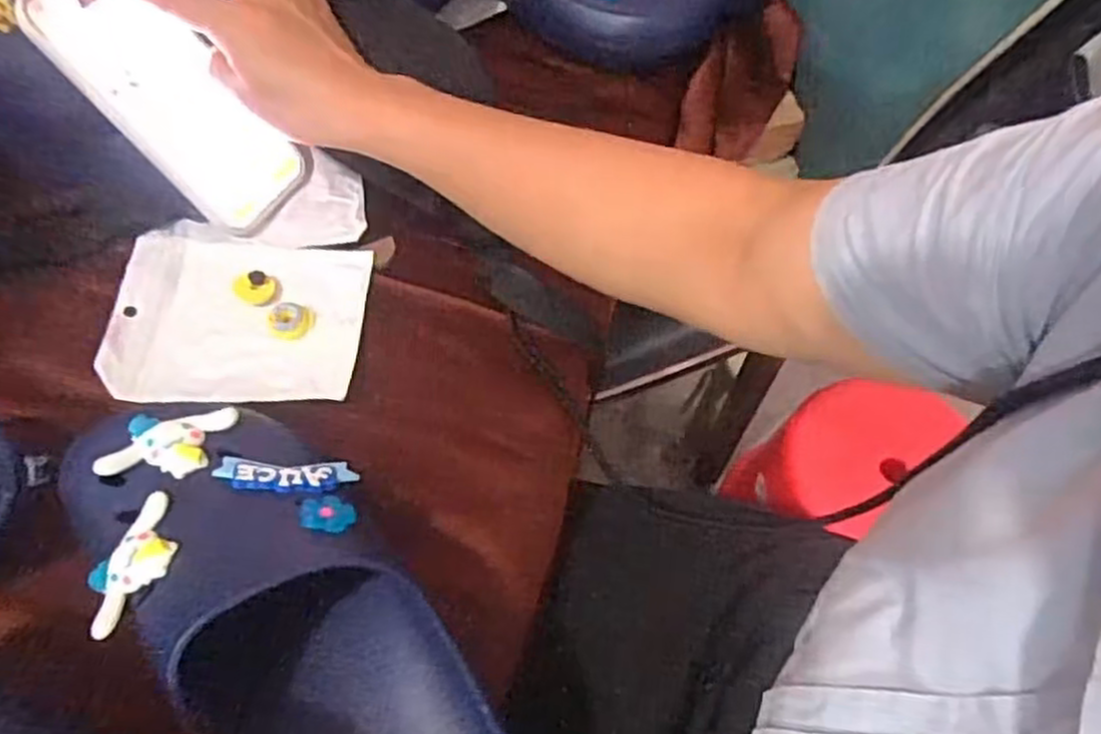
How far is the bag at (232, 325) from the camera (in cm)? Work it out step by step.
Edges: (110, 314), (366, 313)
Real size ~ 15.7 cm
Size in the image = sqrt((366 - 110)**2 + (314 - 313)**2) = 256 px
Focal length ~ 760 px
Distance = focal length * real size / size in the image = 760 * 15.7 / 256 = 46.6 cm
